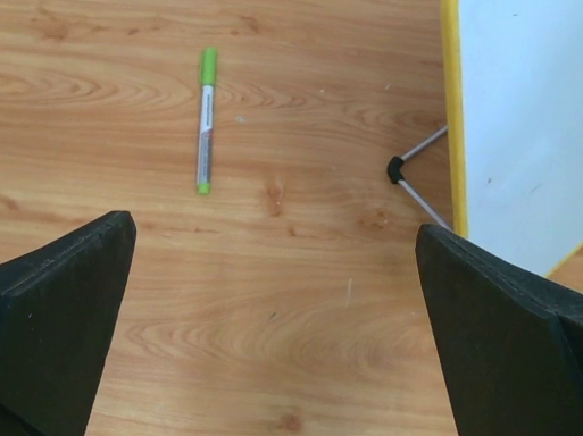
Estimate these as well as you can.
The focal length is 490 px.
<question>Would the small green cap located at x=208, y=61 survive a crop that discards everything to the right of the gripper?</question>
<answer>Yes.</answer>
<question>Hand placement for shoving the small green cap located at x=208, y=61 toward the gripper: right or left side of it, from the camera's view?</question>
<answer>Left.</answer>
